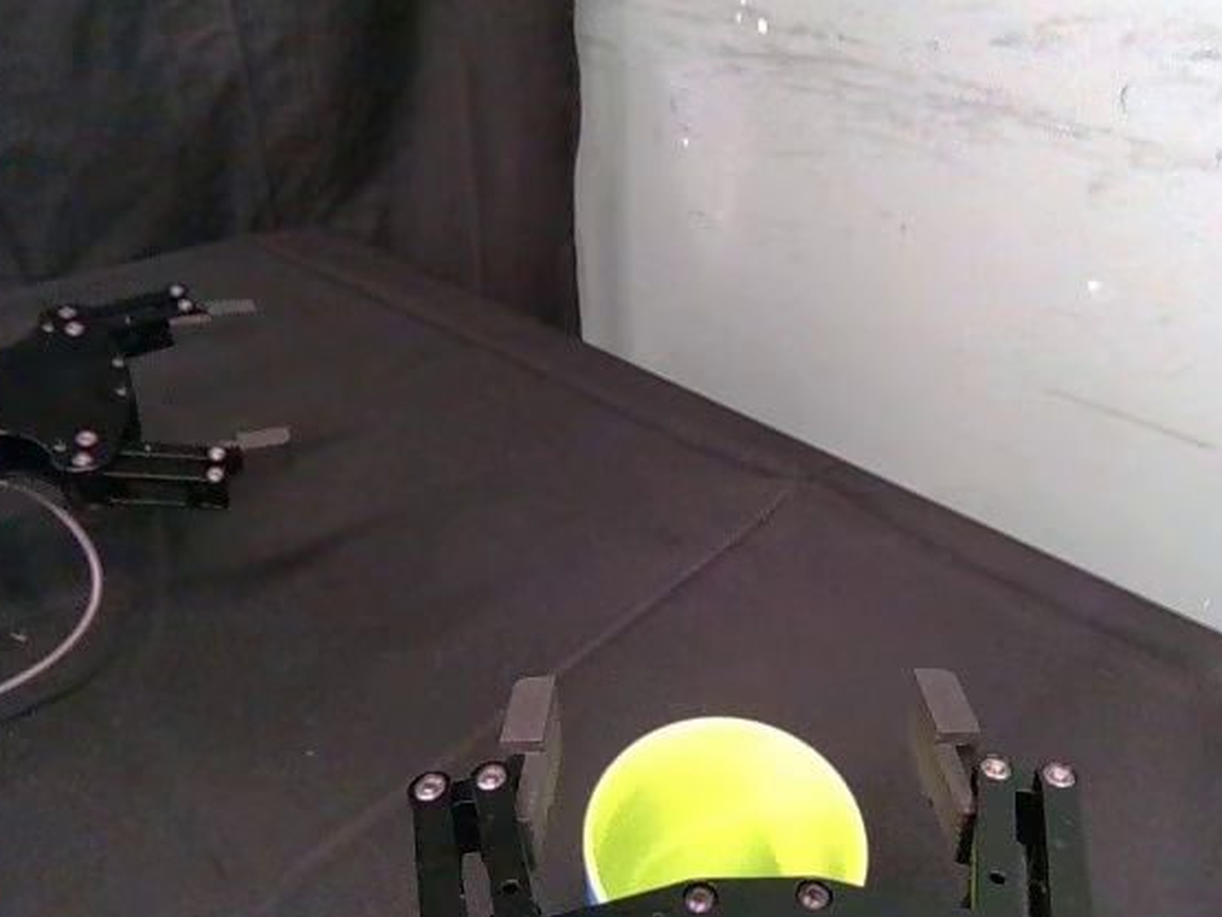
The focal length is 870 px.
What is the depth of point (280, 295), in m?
0.668
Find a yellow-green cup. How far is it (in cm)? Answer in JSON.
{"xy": [724, 825], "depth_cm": 23.3}
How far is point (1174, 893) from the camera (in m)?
0.280
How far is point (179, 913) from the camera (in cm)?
26.6
